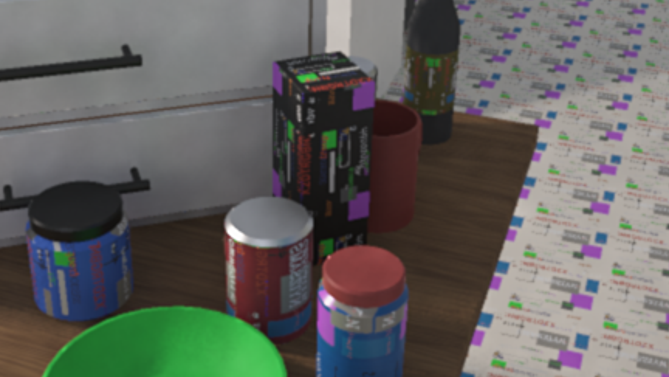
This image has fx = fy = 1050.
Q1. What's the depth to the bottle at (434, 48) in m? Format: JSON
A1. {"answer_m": 1.164}

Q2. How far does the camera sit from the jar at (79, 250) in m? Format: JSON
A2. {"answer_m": 0.892}

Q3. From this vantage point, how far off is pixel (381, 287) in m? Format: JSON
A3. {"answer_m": 0.784}

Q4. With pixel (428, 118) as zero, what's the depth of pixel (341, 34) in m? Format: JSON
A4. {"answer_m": 1.358}

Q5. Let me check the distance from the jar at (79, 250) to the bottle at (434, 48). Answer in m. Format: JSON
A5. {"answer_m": 0.472}

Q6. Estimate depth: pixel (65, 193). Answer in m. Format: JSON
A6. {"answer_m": 0.932}

